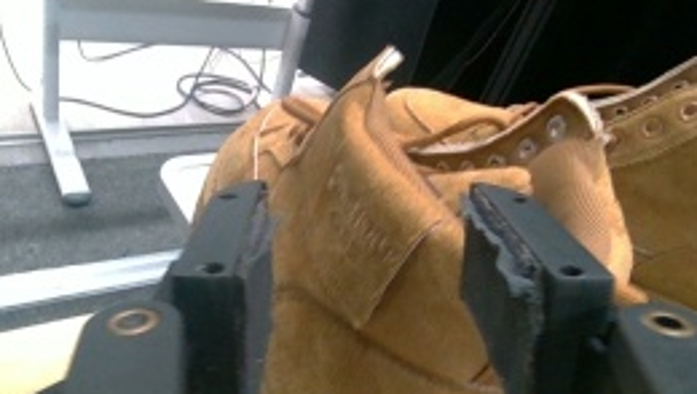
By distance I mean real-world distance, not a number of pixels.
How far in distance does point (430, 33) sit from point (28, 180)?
1135mm

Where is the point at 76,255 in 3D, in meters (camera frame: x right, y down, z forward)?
(-0.625, 0.136, 1.308)

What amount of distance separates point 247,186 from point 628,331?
6.9 cm

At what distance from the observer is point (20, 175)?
1450 millimetres

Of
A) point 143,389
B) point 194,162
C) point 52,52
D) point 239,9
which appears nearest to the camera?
point 143,389

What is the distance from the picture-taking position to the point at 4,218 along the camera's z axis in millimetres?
1324

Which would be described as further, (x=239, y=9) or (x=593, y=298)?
(x=239, y=9)

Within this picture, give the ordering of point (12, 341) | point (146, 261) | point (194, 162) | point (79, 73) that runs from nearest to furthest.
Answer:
point (194, 162) < point (12, 341) < point (146, 261) < point (79, 73)

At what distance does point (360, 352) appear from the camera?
146mm

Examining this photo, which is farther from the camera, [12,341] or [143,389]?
[12,341]

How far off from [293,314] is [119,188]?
58.92 inches

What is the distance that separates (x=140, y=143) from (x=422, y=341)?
172.2 centimetres

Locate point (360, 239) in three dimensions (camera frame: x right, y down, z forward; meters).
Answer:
(0.003, 0.011, 0.141)

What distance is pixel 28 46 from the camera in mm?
1869

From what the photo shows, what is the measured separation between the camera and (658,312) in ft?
0.249

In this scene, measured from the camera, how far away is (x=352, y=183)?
145 mm

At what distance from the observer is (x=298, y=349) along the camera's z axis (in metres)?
0.162

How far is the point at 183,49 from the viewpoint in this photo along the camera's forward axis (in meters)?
2.291

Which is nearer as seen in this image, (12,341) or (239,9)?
(12,341)

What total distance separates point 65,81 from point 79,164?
0.485 meters

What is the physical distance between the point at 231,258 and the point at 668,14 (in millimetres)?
1463

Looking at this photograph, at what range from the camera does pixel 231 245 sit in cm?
8.6

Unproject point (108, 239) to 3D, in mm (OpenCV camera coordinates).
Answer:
(-579, 104, 1381)
